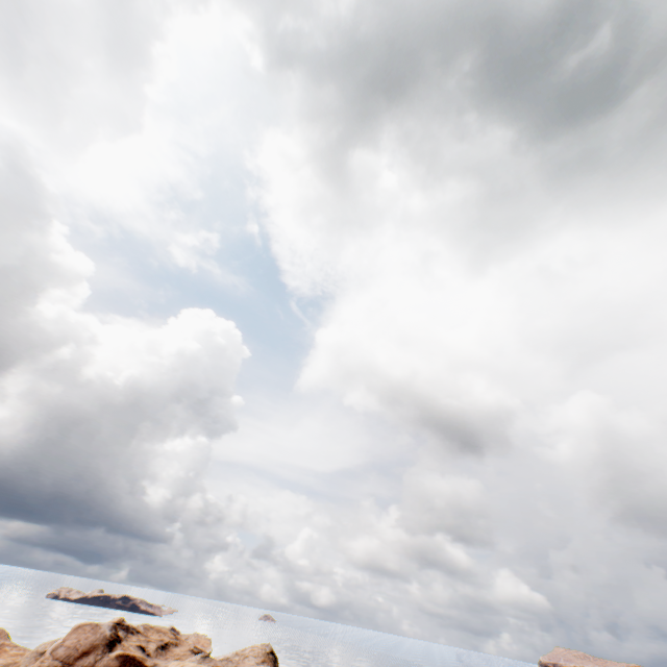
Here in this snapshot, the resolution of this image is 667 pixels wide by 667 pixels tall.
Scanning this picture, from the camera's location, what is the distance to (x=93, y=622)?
1441 inches

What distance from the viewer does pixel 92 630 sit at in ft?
118

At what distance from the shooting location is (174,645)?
49.1 metres

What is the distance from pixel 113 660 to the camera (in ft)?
110

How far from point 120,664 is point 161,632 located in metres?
22.4

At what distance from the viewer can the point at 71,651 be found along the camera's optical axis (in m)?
34.1

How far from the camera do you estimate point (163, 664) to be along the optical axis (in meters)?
34.9

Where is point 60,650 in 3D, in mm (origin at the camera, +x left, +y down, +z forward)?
(28014, 32621, 34281)

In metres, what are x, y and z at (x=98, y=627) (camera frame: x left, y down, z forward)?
(25.50, 31.95, 36.19)

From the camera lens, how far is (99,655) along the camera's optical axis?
33.9 metres

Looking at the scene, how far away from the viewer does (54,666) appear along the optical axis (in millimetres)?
32969

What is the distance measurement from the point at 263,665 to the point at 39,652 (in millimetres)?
23541

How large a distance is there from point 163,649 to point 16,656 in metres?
16.8

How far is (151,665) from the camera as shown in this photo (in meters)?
33.7

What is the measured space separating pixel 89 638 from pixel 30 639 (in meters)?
64.6

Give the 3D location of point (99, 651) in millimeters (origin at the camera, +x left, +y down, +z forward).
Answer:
(23941, 32579, 34125)
